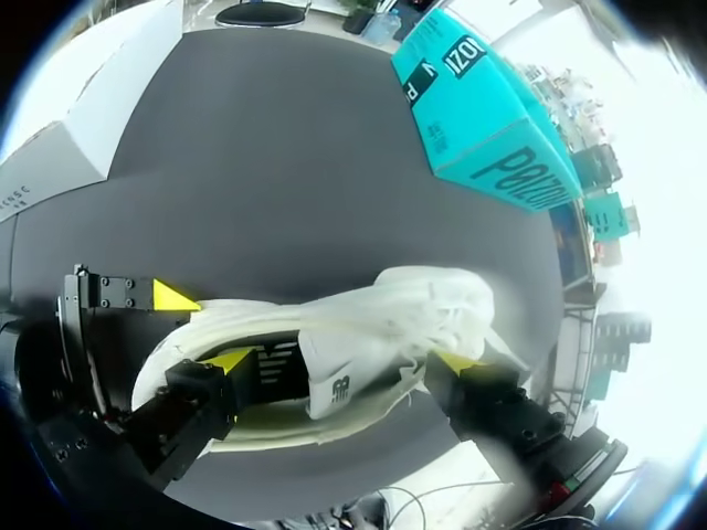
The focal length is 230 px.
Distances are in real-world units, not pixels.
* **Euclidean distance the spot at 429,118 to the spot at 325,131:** 15 cm
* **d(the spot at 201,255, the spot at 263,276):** 6 cm
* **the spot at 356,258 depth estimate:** 22 cm
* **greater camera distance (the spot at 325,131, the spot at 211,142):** the spot at 325,131
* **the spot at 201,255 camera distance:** 16 cm
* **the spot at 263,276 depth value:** 18 cm
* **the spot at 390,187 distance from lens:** 25 cm
